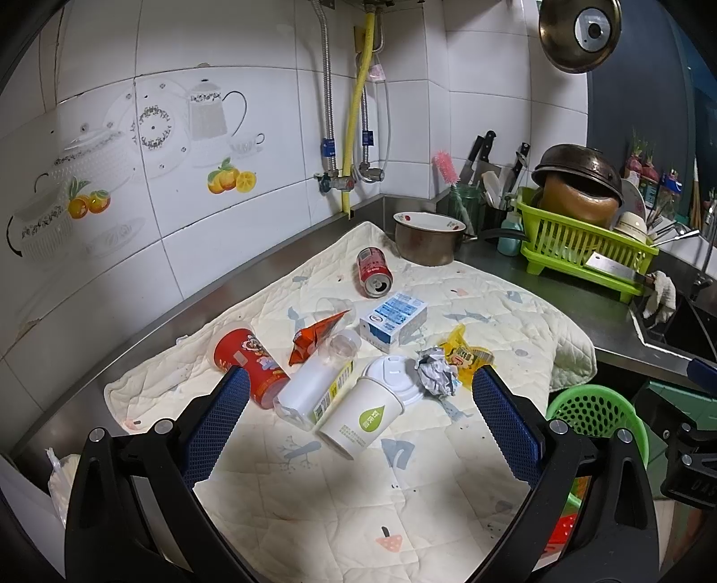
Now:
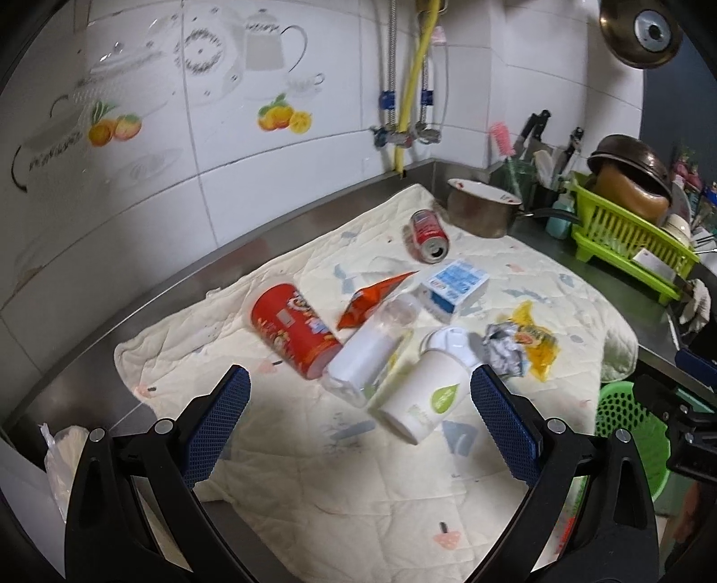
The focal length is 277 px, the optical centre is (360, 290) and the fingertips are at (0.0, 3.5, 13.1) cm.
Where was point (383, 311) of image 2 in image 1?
[329, 345]
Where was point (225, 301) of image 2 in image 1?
[193, 346]
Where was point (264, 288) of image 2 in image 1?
[222, 333]
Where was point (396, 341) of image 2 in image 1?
[338, 372]
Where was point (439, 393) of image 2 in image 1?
[367, 414]
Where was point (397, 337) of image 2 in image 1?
[340, 368]
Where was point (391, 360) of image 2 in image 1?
[332, 389]
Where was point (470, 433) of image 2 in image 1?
[407, 449]
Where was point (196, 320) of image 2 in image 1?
[169, 363]
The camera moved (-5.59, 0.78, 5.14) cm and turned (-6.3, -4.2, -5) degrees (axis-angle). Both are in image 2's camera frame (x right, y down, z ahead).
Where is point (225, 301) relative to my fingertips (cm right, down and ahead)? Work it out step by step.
In image 1: (193, 346)
Lens distortion: too large to triangulate
Depth ≈ 32.8 cm
Right of the camera ≈ -17.5 cm
Down from the camera ≈ 1.5 cm
From the fingertips = (right, down, depth) − fingertips = (-17.5, 1.5, 32.8) − (0.0, 3.5, 13.1) = (-17.5, -2.0, 19.7) cm
Would the fingertips close on that exact spot? no
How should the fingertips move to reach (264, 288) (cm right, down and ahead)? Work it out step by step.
In image 1: (222, 333)
Lens distortion: too large to triangulate
Depth ≈ 32.4 cm
Right of the camera ≈ -11.8 cm
Down from the camera ≈ -0.2 cm
From the fingertips = (right, down, depth) − fingertips = (-11.8, -0.2, 32.4) − (0.0, 3.5, 13.1) = (-11.8, -3.7, 19.3) cm
Would the fingertips close on that exact spot? no
